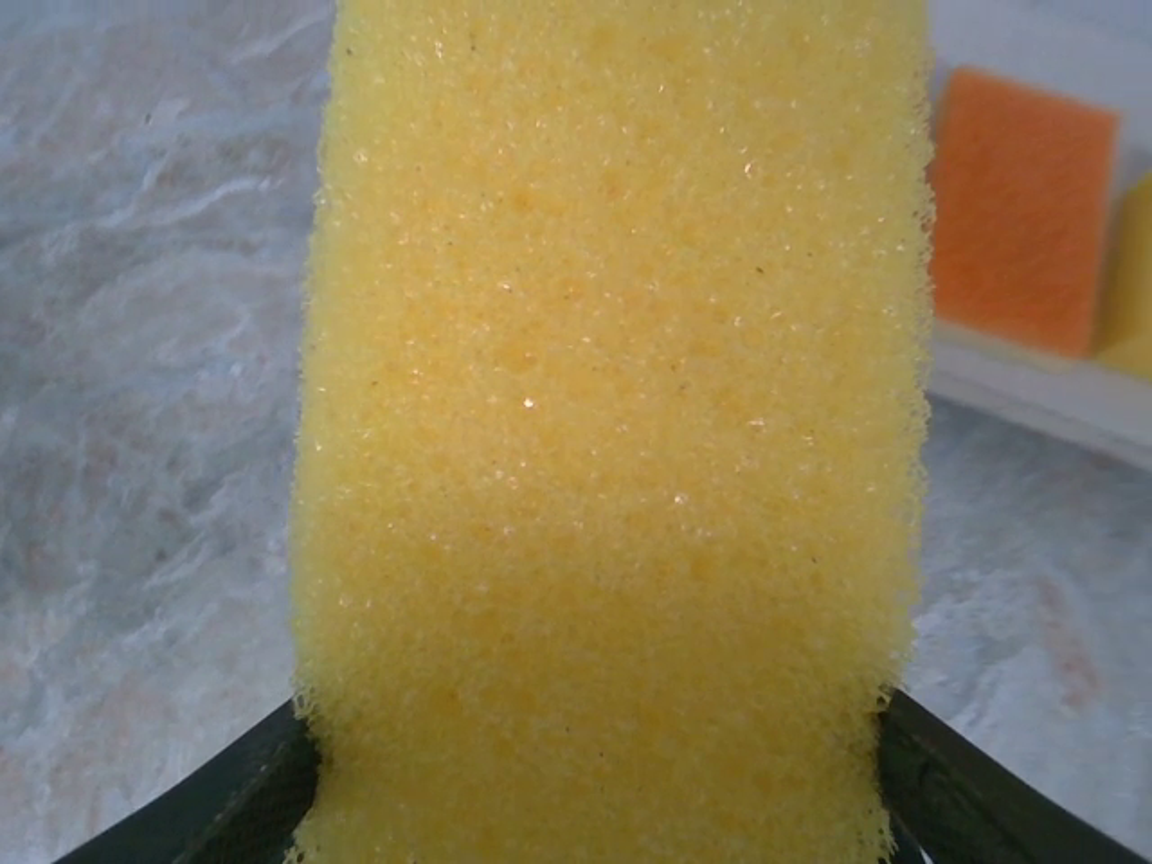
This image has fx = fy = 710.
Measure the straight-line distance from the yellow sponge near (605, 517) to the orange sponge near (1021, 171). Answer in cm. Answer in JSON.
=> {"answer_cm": 28.0}
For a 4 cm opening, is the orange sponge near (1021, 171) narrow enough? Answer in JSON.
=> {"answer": false}
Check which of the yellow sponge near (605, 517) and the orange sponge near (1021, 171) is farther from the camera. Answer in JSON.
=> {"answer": "orange sponge"}
